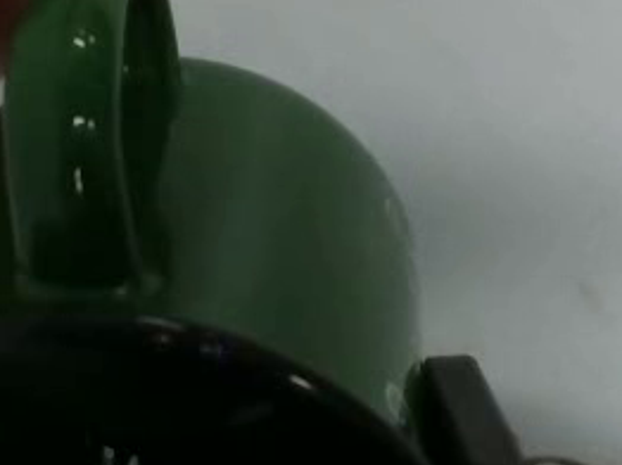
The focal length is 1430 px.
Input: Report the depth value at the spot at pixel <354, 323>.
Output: Depth: 16.6 cm.
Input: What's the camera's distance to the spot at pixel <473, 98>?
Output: Depth: 25.4 cm.
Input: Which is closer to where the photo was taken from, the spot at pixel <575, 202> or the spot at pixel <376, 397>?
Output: The spot at pixel <376, 397> is the nearer one.
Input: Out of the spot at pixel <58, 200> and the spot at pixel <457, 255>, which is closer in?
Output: Going with the spot at pixel <58, 200>.
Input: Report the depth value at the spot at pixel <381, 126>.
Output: Somewhere near 25.7 cm.
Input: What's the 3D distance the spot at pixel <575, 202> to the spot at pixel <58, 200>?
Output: It comes to 13.2 cm.
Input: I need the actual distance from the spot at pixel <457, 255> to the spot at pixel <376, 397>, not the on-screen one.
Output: About 10.0 cm, straight-line.
